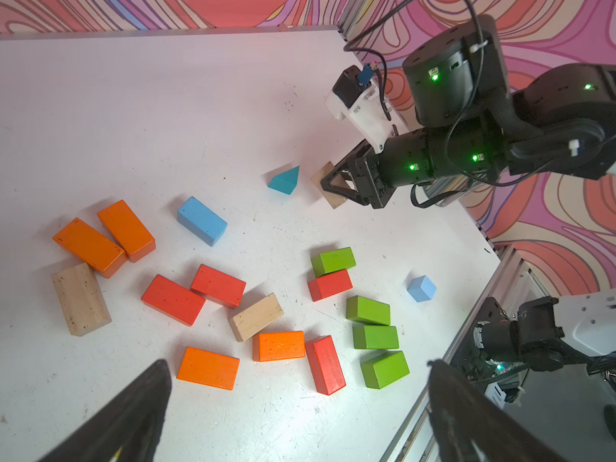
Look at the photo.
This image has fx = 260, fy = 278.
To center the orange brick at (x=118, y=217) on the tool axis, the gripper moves 0.201 meters to the left and 0.035 meters down.
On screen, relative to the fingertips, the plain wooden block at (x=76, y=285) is higher.
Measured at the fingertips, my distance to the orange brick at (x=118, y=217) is 0.288 meters.
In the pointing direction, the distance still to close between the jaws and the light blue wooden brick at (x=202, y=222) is 0.239 meters.
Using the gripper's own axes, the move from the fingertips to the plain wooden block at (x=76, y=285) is 0.214 meters to the left, 0.074 meters down and 0.139 meters forward.
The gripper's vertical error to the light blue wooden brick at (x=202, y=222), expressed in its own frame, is 0.058 meters down.
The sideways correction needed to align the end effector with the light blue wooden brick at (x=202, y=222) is 0.120 meters to the left.
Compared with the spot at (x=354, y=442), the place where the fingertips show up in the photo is higher.
